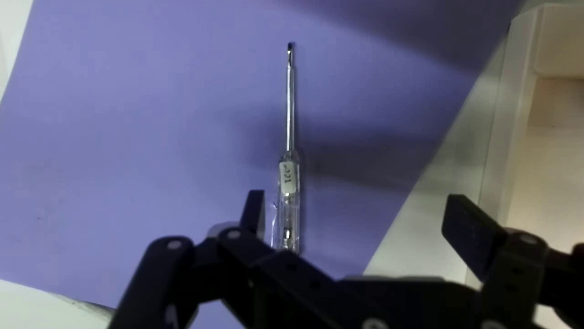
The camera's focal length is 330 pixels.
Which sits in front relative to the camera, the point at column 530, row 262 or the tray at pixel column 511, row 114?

the point at column 530, row 262

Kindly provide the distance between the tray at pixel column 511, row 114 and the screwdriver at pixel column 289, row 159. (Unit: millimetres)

134 millimetres

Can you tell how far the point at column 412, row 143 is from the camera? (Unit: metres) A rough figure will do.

0.22 metres

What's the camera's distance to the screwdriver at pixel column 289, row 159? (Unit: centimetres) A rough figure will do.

21 centimetres

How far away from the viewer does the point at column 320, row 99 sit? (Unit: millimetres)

211 millimetres

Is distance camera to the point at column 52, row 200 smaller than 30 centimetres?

yes

